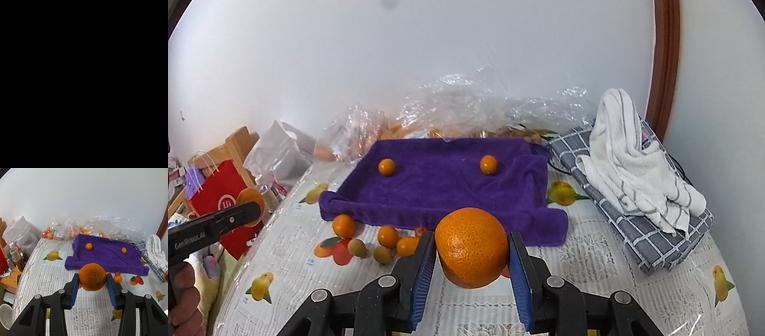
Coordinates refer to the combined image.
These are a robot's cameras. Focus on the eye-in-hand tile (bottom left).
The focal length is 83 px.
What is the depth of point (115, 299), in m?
0.07
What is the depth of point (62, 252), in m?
0.37
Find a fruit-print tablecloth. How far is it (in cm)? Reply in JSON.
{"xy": [51, 275], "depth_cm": 26.8}
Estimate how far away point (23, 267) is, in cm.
38.6
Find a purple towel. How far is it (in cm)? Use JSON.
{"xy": [107, 258], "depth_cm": 39.5}
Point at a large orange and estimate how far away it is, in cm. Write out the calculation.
Pixel: (92, 278)
Endpoints: (78, 277), (106, 277)
Apparent span = 106 - 78 = 28 px
True span ≈ 3.8 cm
Depth = focal length · true span / apparent span = 83 · 3.8 / 28 = 11.3 cm
